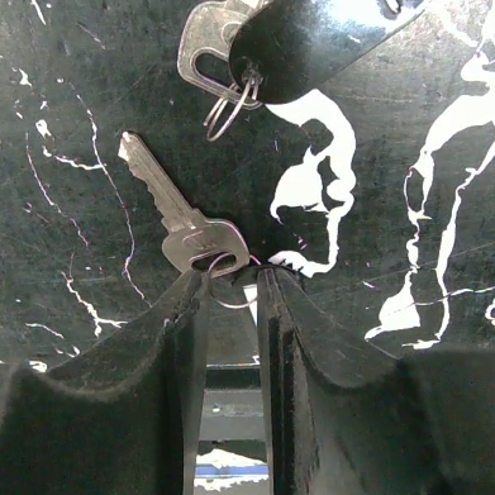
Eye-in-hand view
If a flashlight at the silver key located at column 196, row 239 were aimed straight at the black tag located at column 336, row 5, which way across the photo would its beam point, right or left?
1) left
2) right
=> 2
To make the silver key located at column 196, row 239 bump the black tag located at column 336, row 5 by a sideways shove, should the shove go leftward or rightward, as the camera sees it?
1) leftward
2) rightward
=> 2
